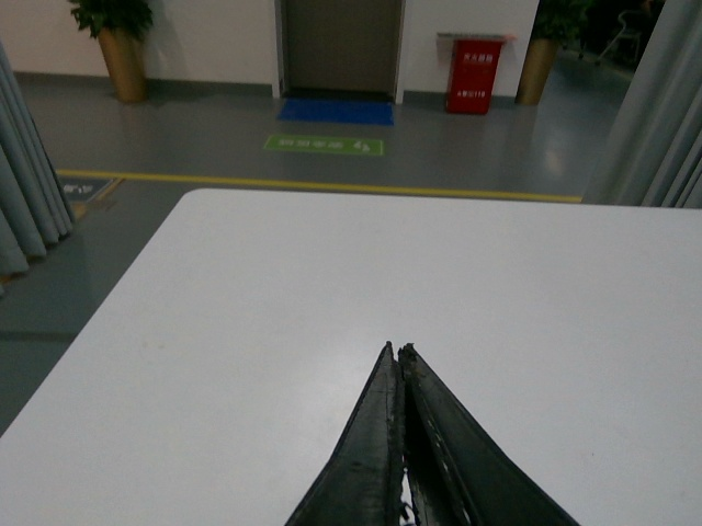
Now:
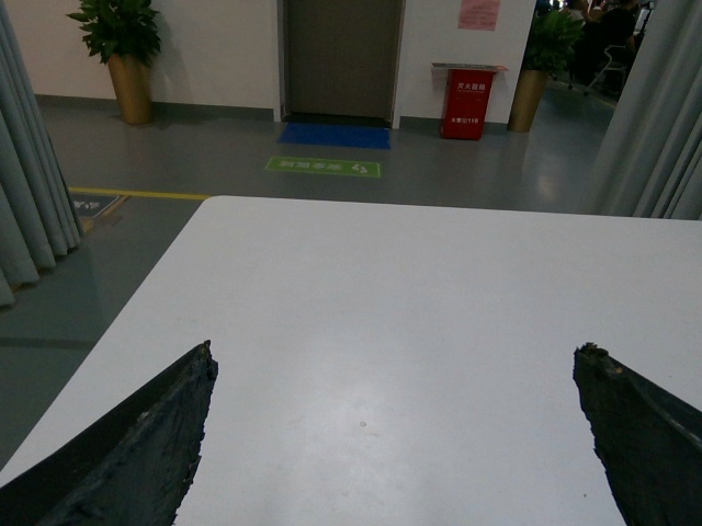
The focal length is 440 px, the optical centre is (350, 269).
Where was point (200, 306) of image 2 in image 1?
[169, 323]
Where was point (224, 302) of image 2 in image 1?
[197, 318]
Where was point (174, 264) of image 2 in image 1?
[145, 271]
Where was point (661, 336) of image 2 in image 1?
out of view
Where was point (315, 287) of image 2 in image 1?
[300, 298]
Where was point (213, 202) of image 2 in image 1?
[192, 197]
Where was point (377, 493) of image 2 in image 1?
out of view
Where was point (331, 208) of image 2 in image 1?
[323, 201]
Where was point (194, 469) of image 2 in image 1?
on the gripper
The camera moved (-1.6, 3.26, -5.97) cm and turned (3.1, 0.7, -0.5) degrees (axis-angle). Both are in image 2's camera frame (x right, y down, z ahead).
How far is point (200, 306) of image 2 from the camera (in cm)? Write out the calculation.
Match in image 1: (169, 323)
Lens distortion: small
Corrected for the turn = (169, 323) rotated by (-3.1, -0.7, 0.5) degrees = (161, 346)
Shift in y = 346 - 306 = 40 px
Pixels from centre = 346 - 269 = 77 px
Depth = (focal length * move down - pixels from centre * move ahead) / shift = (440 * 3.26 - 77 * (-5.97)) / 40 = (1434.4 - (-459.69)) / 40 = 1894.09 / 40 = 47.4 cm
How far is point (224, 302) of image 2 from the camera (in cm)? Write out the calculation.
Match in image 1: (197, 318)
Lens distortion: small
Corrected for the turn = (197, 318) rotated by (-3.1, -0.7, 0.5) degrees = (189, 341)
Shift in y = 341 - 302 = 39 px
Pixels from centre = 341 - 269 = 72 px
Depth = (focal length * move down - pixels from centre * move ahead) / shift = (440 * 3.26 - 72 * (-5.97)) / 39 = (1434.4 - (-429.84)) / 39 = 1864.24 / 39 = 47.8 cm
